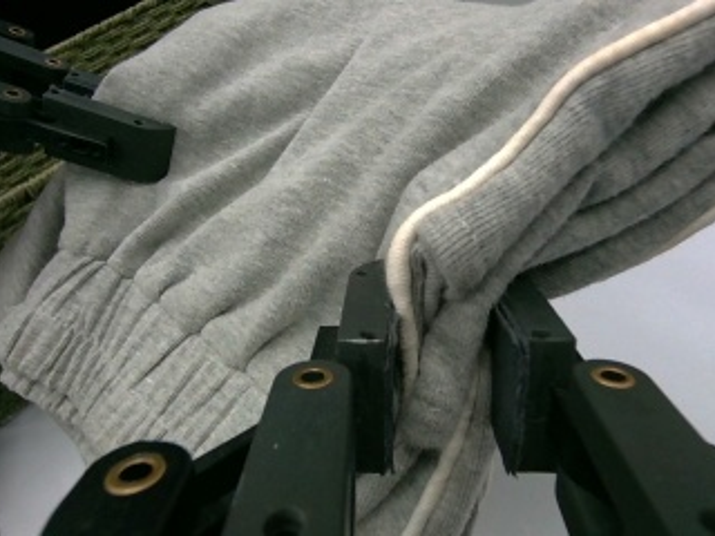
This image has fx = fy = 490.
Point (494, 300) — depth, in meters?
0.086 meters

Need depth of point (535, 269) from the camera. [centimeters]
9.6 centimeters

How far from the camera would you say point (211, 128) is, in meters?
0.174 meters

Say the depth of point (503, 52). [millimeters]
94 millimeters

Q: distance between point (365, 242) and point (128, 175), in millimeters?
111 millimeters

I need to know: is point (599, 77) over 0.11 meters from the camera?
No

